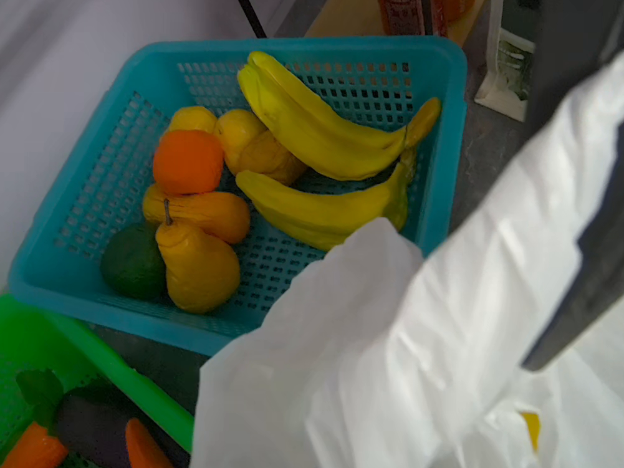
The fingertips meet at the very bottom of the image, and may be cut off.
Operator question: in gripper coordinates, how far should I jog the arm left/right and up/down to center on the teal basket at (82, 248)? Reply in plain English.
To center the teal basket at (82, 248) on the tool axis, the gripper moves 248 millimetres left and 126 millimetres down.

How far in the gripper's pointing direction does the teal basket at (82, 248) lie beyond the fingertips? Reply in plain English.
Counting only the direction the gripper points, the teal basket at (82, 248) is ahead of the jaw tips by 276 millimetres.

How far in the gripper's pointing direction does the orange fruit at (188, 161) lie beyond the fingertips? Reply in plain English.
Counting only the direction the gripper points, the orange fruit at (188, 161) is ahead of the jaw tips by 309 millimetres.

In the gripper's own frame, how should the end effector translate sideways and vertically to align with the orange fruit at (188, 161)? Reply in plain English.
To line the gripper up with the orange fruit at (188, 161) in its own frame, it should move 147 millimetres left and 58 millimetres down.

